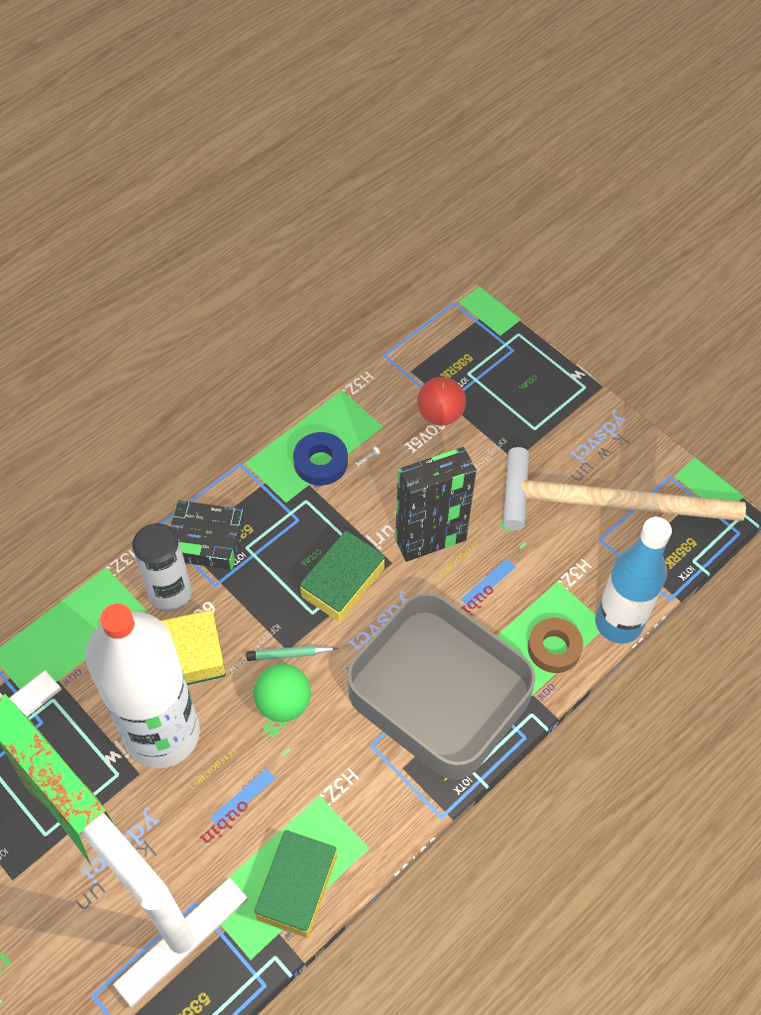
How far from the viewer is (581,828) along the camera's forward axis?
7.264ft

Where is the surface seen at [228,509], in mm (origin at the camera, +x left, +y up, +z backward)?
(192, -3, -1576)

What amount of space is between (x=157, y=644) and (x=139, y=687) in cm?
4.5

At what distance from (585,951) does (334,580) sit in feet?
3.187

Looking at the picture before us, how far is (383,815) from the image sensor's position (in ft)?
4.624

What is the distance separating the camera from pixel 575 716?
7.611 feet

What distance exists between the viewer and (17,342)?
274.5 cm

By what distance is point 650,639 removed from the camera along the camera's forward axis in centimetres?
240.0

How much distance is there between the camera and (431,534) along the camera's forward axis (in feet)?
5.039

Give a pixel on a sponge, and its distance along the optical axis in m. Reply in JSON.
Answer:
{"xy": [342, 576], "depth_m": 1.523}

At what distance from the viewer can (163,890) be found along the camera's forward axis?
115.4 cm

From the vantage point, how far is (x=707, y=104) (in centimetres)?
314.6

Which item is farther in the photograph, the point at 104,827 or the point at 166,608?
the point at 166,608

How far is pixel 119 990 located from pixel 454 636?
0.546m

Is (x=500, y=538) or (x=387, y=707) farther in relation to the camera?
(x=500, y=538)

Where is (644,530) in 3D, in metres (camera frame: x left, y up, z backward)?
(-0.282, -0.025, -1.334)

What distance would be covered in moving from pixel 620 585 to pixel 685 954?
995 millimetres

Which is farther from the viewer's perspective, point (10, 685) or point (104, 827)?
point (10, 685)
